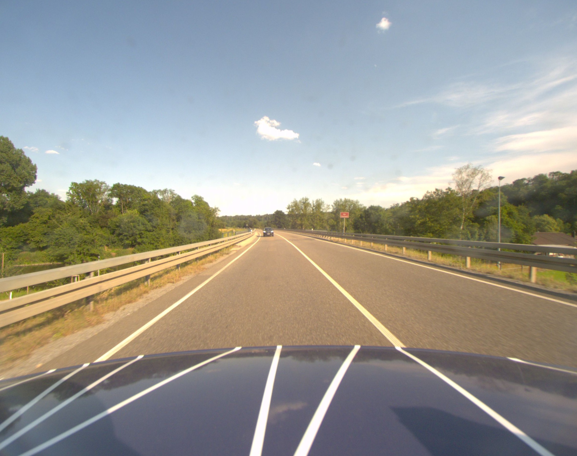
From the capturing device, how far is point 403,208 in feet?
148

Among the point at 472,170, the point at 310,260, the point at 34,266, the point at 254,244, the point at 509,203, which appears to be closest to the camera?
the point at 310,260

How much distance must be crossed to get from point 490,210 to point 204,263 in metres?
54.8

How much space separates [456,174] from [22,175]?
370 feet

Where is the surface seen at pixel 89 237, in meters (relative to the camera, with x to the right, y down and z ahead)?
(-58.38, 2.81, 65.01)

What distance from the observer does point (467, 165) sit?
46062 mm

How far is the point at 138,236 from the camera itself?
7556 cm

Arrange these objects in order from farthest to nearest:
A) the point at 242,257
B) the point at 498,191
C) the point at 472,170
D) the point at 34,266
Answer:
the point at 34,266, the point at 498,191, the point at 472,170, the point at 242,257

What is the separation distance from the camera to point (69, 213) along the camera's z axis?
7298cm

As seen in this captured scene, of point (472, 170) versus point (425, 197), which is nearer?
point (425, 197)

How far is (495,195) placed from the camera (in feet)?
155

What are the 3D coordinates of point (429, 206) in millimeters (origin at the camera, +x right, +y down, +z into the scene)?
(21985, -3367, 37306)

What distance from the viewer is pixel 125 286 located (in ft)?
16.0

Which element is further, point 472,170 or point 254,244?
point 472,170

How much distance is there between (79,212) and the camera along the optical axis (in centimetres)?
7610

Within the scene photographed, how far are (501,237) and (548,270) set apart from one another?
51675 mm

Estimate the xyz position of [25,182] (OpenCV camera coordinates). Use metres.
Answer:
(-81.24, -13.81, 67.97)

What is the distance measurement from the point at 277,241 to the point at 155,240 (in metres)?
66.5

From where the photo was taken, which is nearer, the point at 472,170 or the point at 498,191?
the point at 472,170

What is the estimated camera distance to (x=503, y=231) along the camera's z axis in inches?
1770

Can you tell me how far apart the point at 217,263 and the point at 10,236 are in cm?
8332

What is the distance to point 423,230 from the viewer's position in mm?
38810

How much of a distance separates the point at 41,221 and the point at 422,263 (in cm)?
9514
